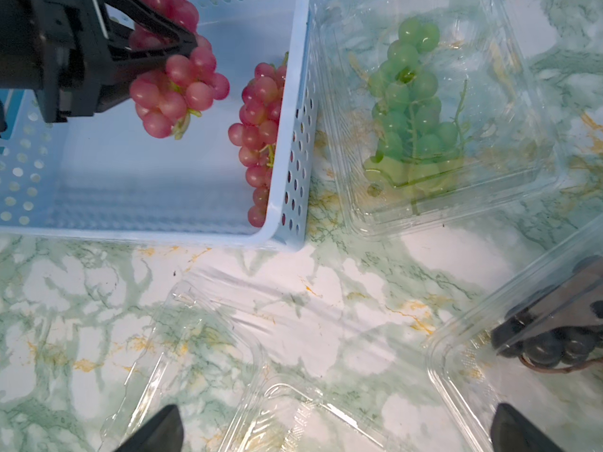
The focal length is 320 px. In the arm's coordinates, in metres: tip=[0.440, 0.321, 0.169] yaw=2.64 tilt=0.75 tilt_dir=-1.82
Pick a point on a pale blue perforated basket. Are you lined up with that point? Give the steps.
Pale blue perforated basket: at (81, 177)
Going straight down, the gripper lands at: (375, 369)
Error right in the picture ≈ -0.320 m
Error up in the picture ≈ 0.179 m
Picture right, in the arm's axes = (cos(yaw), sin(yaw)) = (cos(2.64), sin(2.64)) = (-0.877, 0.481)
Picture up, in the arm's axes = (-sin(yaw), cos(yaw)) = (-0.481, -0.877)
Move = error right · picture right + error up · picture up = -0.320 · (-0.877, 0.481) + 0.179 · (-0.481, -0.877) = (0.195, -0.311) m
Target = tip + move = (0.440, 0.321) + (0.195, -0.311) = (0.635, 0.010) m
Length of the move = √(0.195² + (-0.311)²) = 0.367 m
Lined up (within 0.02 m)? 0.367 ≥ 0.02, so no
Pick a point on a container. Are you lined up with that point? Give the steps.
Container: at (422, 177)
Going straight down, the gripper lands at: (375, 369)
Error right in the picture ≈ 0.042 m
Error up in the picture ≈ 0.130 m
Picture right, in the arm's axes = (cos(yaw), sin(yaw)) = (cos(2.64), sin(2.64)) = (-0.877, 0.481)
Picture up, in the arm's axes = (-sin(yaw), cos(yaw)) = (-0.481, -0.877)
Move = error right · picture right + error up · picture up = 0.042 · (-0.877, 0.481) + 0.130 · (-0.481, -0.877) = (-0.099, -0.094) m
Target = tip + move = (0.440, 0.321) + (-0.099, -0.094) = (0.341, 0.227) m
Length of the move = √((-0.099)² + (-0.094)²) = 0.137 m
Lined up (within 0.02 m)? 0.137 ≥ 0.02, so no
